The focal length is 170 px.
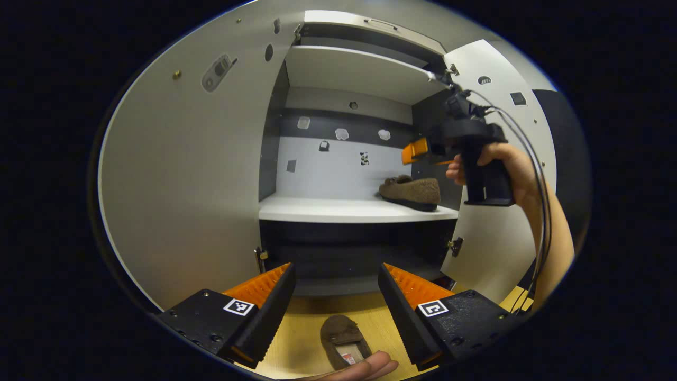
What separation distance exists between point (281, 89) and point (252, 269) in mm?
493

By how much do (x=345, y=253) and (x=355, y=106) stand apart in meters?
0.549

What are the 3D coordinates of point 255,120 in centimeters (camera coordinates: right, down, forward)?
(-12.0, -12.0, 20.5)

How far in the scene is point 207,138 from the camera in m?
0.101

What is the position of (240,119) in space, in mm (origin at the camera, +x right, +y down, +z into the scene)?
(-113, -97, 156)

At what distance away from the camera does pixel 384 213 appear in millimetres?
337

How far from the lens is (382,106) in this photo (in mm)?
535

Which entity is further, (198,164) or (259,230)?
(259,230)

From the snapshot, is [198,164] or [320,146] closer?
[198,164]

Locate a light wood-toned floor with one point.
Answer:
(301, 338)

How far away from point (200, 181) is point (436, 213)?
422 mm

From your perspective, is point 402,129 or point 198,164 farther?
point 402,129

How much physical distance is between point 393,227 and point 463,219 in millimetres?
278

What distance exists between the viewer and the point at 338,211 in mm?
333

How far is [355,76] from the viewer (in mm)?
407

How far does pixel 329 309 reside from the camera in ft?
1.150

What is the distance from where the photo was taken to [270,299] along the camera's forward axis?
83 millimetres

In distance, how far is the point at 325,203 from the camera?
1.375ft
